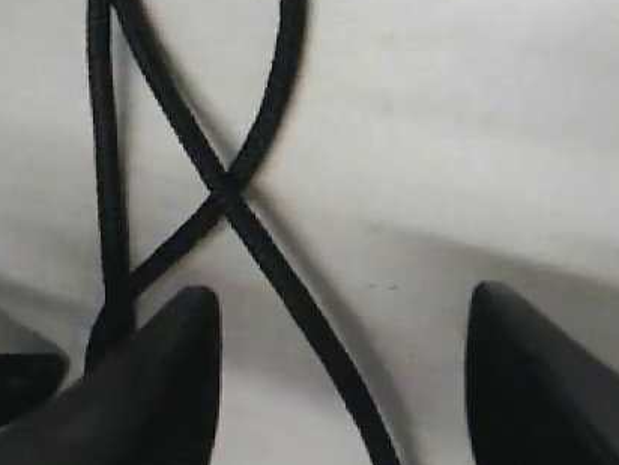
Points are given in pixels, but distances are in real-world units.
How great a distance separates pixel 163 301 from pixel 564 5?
5.32 inches

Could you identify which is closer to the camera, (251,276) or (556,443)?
(556,443)

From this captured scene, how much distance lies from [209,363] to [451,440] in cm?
9.9

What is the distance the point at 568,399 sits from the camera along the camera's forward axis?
0.082 meters

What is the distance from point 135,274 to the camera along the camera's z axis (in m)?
0.218

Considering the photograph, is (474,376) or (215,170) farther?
(215,170)

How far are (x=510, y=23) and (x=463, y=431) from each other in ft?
0.329

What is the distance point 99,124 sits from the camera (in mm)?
211

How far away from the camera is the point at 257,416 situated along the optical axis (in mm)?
215

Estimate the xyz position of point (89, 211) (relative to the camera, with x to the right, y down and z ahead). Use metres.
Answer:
(-0.066, -0.006, 0.224)

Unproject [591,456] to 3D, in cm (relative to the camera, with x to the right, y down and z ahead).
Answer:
(2.7, 2.1, 7.3)

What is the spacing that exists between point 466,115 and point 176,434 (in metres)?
0.105

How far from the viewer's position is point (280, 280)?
0.195 m

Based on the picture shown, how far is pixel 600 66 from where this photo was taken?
0.157m

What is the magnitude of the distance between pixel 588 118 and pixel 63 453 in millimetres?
130

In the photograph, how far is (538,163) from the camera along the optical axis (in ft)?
0.548

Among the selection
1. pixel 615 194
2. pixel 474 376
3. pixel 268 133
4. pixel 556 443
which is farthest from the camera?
pixel 268 133

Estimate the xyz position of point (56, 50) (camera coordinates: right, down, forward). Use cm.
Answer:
(-7.4, -5.3, 21.6)

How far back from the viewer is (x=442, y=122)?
6.84 inches

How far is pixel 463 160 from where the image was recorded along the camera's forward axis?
0.174 metres

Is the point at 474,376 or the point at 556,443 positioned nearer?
the point at 556,443

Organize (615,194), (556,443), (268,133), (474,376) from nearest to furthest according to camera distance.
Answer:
1. (556,443)
2. (474,376)
3. (615,194)
4. (268,133)

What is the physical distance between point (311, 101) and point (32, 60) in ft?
0.302
